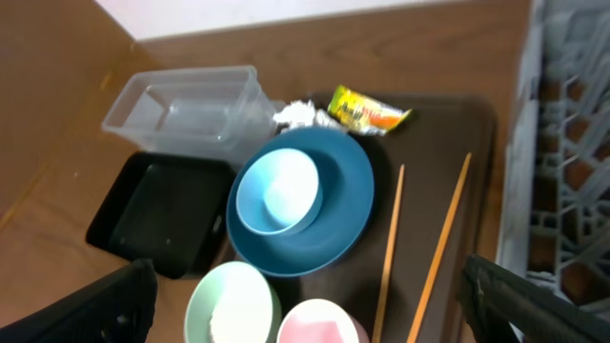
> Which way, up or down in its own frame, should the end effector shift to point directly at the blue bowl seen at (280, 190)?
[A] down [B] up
[A] down
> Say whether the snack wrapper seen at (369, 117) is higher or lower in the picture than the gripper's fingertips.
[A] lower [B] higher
[B] higher
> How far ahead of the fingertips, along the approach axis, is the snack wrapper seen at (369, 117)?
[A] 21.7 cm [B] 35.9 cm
[B] 35.9 cm
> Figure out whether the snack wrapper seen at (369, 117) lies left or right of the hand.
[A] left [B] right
[B] right
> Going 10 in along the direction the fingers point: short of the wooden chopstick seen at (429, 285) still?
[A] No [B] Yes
[A] No
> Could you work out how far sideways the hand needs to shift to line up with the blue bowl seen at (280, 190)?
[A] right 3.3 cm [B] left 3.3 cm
[B] left 3.3 cm
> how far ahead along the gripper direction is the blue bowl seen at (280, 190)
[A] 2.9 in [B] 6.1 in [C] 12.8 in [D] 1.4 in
[C] 12.8 in
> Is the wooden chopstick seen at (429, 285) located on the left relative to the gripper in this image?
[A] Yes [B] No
[B] No
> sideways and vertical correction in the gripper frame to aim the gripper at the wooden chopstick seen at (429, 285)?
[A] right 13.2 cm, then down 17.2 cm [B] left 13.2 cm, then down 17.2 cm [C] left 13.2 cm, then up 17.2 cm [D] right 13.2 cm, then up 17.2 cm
[A] right 13.2 cm, then down 17.2 cm
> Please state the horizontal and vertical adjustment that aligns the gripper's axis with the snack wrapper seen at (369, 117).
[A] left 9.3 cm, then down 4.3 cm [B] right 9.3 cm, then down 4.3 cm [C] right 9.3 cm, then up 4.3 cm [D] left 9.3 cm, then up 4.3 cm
[B] right 9.3 cm, then down 4.3 cm
